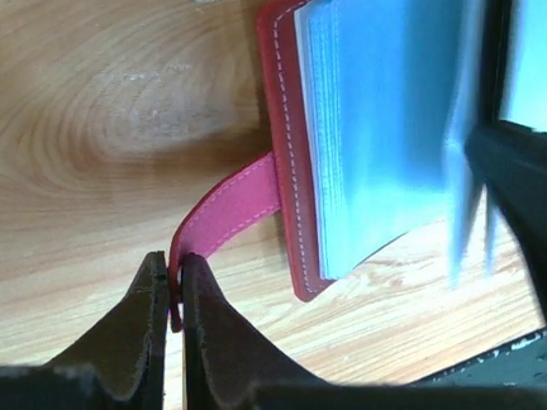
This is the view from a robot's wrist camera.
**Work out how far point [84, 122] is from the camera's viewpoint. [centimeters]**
Around 13.6 cm.

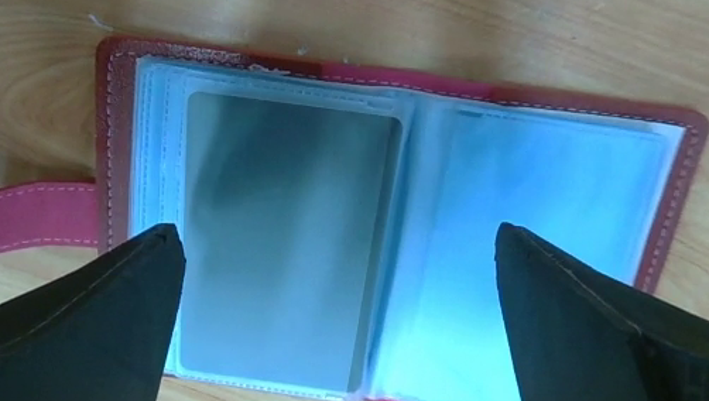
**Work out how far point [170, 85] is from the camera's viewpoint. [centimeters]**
Around 14.8 cm.

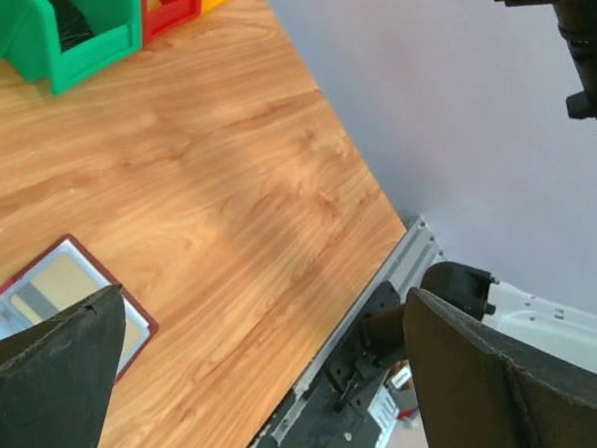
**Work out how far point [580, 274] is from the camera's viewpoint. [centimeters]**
Around 76.6 cm.

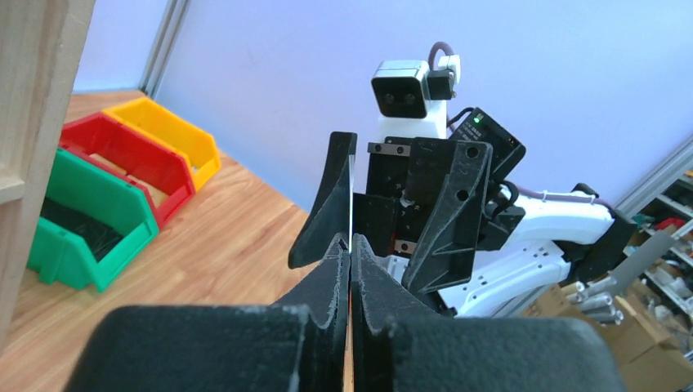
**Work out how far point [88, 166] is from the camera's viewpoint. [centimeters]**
Around 44.0 cm.

